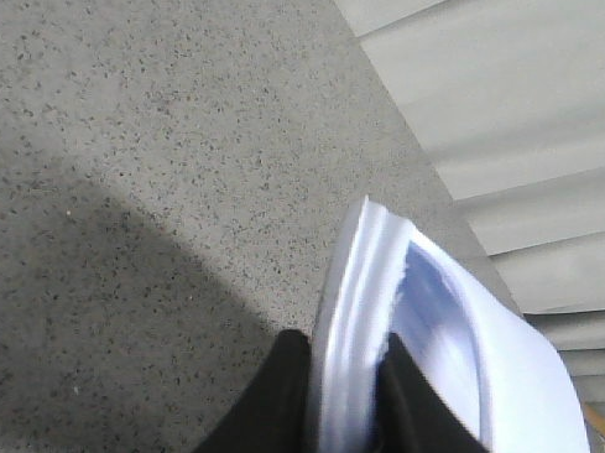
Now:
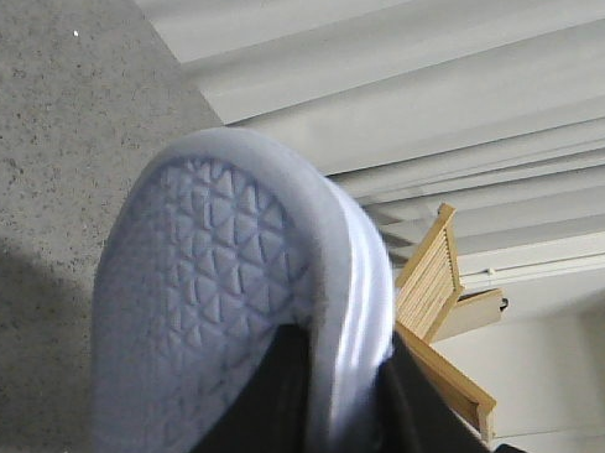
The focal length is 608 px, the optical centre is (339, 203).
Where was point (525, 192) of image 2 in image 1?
out of view
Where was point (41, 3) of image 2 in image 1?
[362, 162]
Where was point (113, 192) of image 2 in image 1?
hidden
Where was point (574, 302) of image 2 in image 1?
out of view
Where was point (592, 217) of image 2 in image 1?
out of view
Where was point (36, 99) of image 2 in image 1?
hidden
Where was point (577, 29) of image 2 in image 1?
out of view
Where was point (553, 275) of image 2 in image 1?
out of view
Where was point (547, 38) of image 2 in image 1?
out of view
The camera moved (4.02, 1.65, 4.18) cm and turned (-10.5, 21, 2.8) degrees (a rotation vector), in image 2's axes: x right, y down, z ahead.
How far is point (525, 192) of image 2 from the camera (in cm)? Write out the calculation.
Same point in image 1: out of view, so can't triangulate
Depth: about 104.0 cm
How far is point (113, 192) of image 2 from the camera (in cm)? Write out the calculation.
Same point in image 1: hidden, so can't triangulate
Depth: about 47.8 cm
